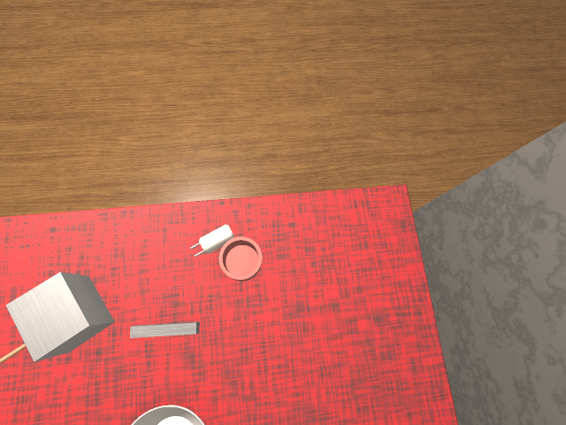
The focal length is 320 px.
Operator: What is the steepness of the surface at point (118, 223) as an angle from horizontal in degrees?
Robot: 0
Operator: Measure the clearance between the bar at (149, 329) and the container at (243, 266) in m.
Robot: 0.072
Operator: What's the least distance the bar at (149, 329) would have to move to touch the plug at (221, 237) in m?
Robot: 0.089
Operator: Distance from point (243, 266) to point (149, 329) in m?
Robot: 0.146
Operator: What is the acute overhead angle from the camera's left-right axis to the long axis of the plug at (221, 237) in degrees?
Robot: 30
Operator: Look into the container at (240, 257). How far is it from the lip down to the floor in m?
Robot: 0.039
